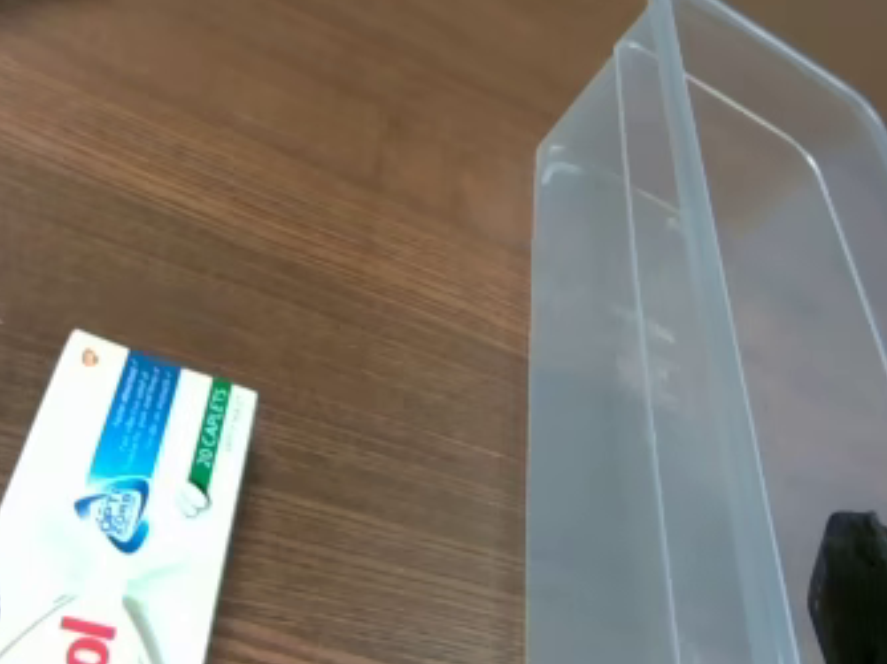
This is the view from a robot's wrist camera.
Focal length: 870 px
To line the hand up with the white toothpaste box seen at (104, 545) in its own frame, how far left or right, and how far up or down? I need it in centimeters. left: 7 centimeters and down: 7 centimeters
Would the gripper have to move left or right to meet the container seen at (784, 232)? right
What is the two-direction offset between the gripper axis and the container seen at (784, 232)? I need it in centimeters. right: 17 centimeters and down: 9 centimeters
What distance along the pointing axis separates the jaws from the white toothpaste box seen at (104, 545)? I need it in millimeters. 70 millimeters
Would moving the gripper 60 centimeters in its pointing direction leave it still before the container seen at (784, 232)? no
